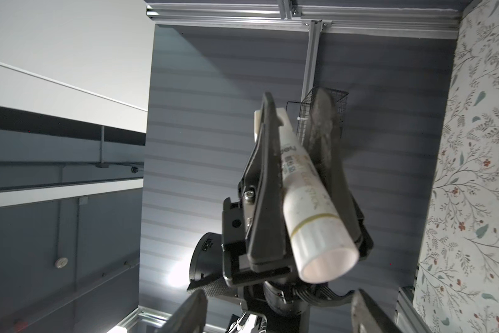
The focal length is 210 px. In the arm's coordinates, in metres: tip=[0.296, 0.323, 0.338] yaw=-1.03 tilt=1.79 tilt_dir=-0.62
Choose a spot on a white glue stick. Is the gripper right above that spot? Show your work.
White glue stick: at (309, 198)
Spot straight below the gripper: right of the image
Offset right in the image ≈ 0.035 m (measured parallel to the ground, though from here the point appears left of the landing spot)
Offset up in the image ≈ -0.027 m
Image right, in the arm's axes = (cos(yaw), sin(yaw)) = (cos(-1.03), sin(-1.03)) = (0.515, -0.857)
Image up, in the arm's axes = (-sin(yaw), cos(yaw)) = (0.857, 0.515)
Move = offset right × image right + offset up × image up = 0.035 × (0.515, -0.857) + (-0.027) × (0.857, 0.515) = (-0.005, -0.044) m
Goal = tip + move = (0.296, 0.323) + (-0.005, -0.044) = (0.291, 0.279) m
Length of the move = √((-0.005)² + (-0.044)²) = 0.044 m
Lined up (within 0.02 m)? 0.044 ≥ 0.02, so no
